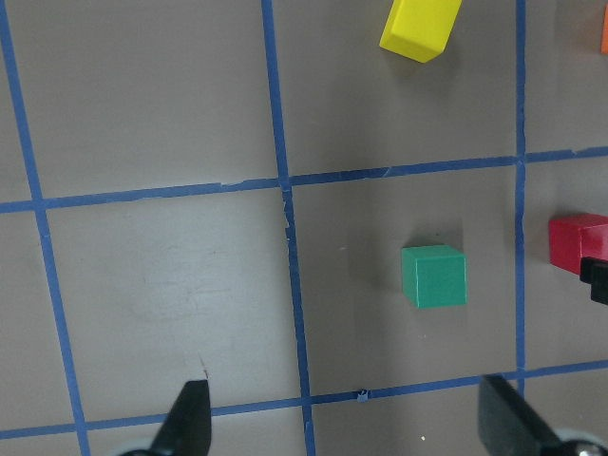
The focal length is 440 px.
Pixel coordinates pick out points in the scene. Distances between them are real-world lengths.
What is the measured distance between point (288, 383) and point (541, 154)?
1.168ft

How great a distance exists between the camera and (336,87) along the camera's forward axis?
424mm

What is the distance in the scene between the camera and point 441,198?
45.0 cm

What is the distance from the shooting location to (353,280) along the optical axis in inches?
18.05

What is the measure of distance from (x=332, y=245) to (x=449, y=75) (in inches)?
7.99

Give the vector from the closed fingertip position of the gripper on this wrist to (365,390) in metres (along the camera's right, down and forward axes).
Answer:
(0.051, 0.118, 0.319)

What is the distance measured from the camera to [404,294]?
1.499ft

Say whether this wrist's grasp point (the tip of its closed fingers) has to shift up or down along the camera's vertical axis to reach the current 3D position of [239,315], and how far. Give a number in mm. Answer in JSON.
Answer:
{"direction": "down", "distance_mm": 32}

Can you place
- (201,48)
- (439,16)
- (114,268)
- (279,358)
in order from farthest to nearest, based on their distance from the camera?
(279,358) > (114,268) > (201,48) > (439,16)

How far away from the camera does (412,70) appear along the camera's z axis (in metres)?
0.426

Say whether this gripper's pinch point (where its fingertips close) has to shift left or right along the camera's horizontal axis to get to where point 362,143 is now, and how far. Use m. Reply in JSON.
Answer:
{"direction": "right", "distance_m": 0.043}

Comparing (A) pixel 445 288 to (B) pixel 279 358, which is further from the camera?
(B) pixel 279 358

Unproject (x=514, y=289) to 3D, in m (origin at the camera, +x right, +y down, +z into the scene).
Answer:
(0.223, 0.064, 0.473)

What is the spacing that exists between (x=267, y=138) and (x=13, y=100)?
0.236 meters

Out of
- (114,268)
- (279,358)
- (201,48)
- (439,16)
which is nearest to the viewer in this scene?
(439,16)

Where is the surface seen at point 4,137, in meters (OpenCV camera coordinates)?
(-0.283, -0.087, 0.411)

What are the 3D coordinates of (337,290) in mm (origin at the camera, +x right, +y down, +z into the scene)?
(32, 63, 459)

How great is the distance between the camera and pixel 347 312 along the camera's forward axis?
1.522ft

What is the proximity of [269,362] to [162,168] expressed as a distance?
8.94 inches

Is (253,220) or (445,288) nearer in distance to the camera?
(445,288)

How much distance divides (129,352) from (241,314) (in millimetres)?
122

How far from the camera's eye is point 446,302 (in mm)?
416

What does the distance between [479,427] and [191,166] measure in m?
0.352

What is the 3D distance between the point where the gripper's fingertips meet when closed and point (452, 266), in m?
0.280

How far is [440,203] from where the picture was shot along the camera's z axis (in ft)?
1.479

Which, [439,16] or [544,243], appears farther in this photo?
[544,243]

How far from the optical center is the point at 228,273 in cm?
44.8
